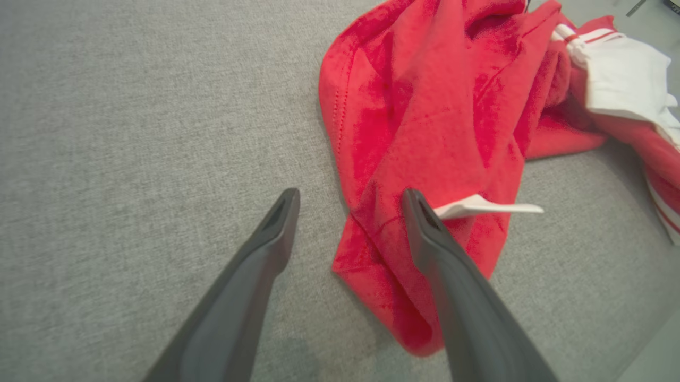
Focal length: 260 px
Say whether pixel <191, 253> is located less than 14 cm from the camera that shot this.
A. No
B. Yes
B.

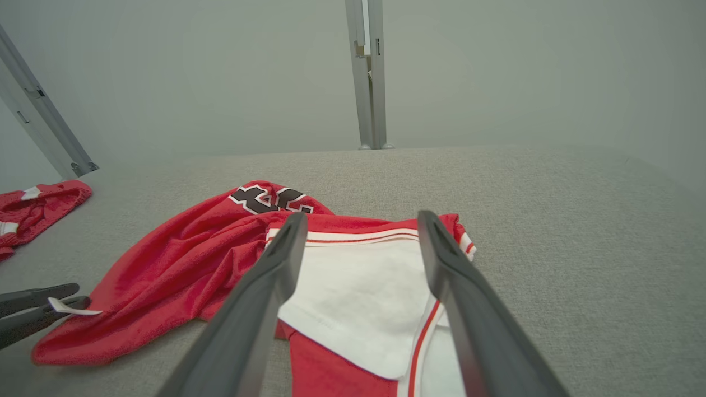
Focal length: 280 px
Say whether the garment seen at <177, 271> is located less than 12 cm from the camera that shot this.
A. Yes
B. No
B.

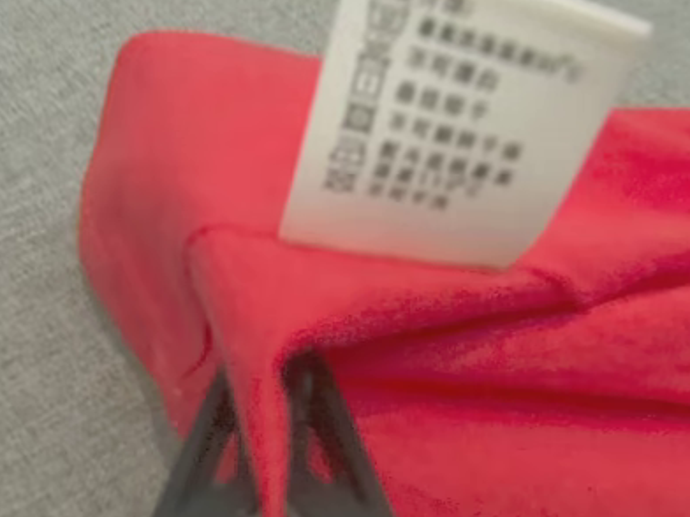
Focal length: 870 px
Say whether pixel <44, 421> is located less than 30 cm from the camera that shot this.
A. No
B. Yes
B.

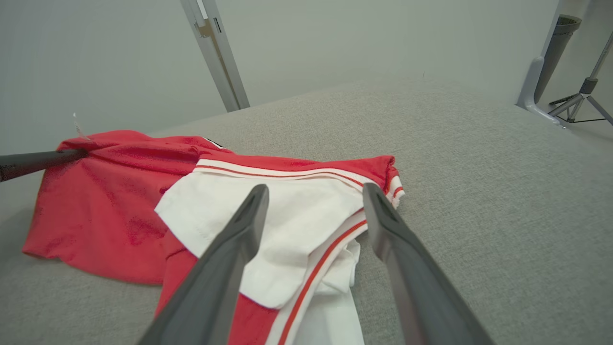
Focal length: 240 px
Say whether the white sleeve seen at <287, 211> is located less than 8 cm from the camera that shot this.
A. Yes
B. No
B.

